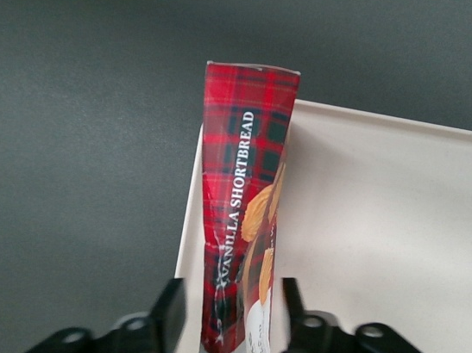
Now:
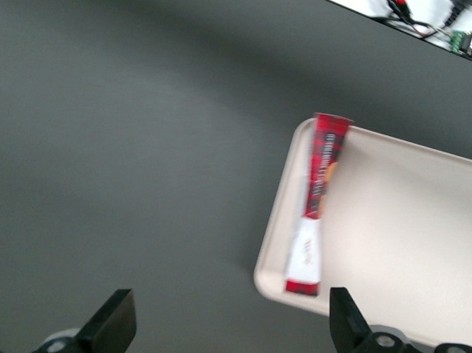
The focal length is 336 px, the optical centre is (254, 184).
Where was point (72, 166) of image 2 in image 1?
out of view
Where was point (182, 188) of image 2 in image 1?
out of view
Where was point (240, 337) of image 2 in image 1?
out of view
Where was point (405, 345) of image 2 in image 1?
on the gripper
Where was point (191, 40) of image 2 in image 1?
out of view
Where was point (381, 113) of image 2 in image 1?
[361, 73]
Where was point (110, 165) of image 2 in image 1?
out of view
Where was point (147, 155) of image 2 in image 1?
out of view
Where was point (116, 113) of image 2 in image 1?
out of view
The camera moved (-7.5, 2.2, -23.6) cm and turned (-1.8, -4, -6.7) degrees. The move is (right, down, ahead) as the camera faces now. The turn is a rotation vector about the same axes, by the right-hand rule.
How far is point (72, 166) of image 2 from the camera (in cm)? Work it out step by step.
In image 1: out of view, so can't triangulate
Depth ~ 49.5 cm
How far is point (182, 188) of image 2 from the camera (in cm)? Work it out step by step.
In image 1: out of view, so can't triangulate
Depth ~ 48.8 cm
